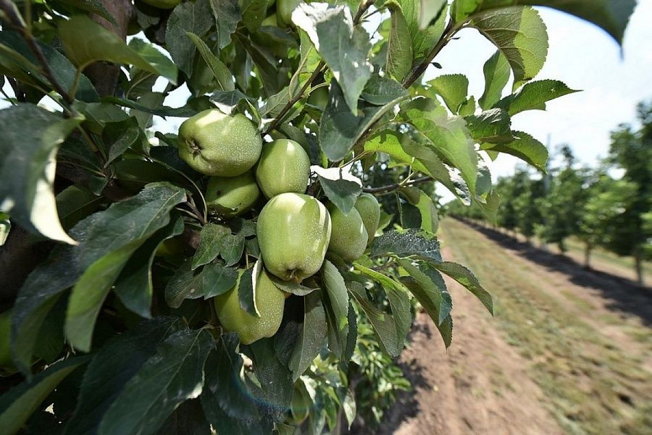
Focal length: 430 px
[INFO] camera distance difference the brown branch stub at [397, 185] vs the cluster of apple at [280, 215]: 13.4 cm.
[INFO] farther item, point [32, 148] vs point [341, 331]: Point [341, 331].
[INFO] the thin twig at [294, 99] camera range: 36.3 cm.
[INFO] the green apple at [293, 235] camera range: 34.1 cm.
